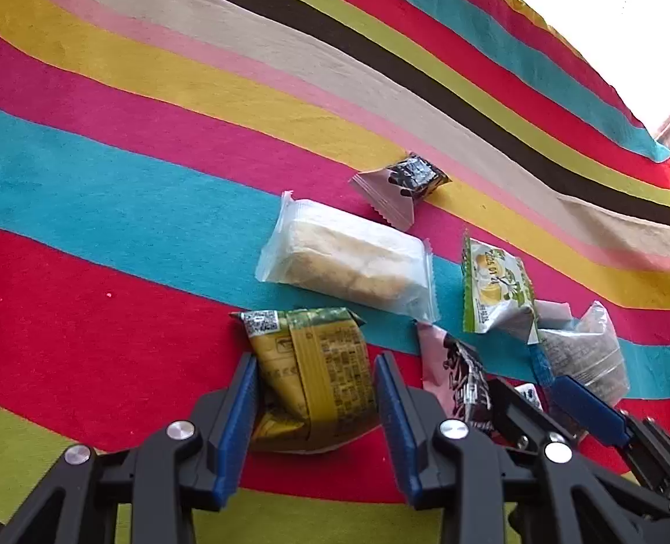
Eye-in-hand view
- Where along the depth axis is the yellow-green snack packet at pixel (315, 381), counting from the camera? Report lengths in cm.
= 11.0
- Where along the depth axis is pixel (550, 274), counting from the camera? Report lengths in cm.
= 25.7
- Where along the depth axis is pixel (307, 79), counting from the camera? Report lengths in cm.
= 23.0
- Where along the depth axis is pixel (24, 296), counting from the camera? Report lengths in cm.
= 10.0
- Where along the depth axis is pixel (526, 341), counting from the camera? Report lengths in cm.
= 18.2
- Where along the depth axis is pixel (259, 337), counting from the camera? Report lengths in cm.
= 11.4
